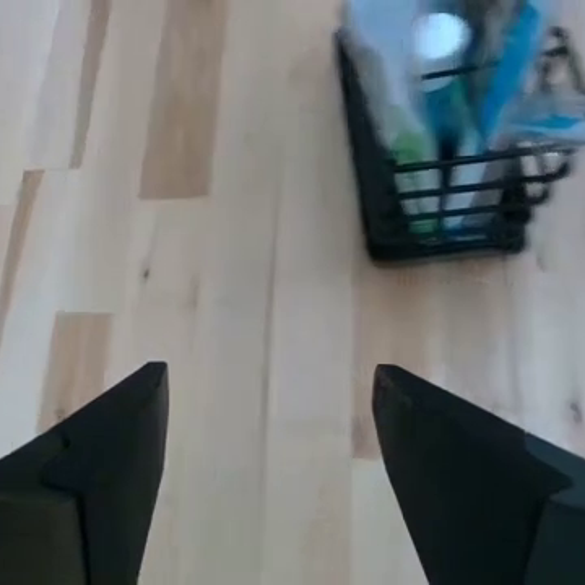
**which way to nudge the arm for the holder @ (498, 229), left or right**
right

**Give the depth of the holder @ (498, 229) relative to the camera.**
about 25.7 centimetres

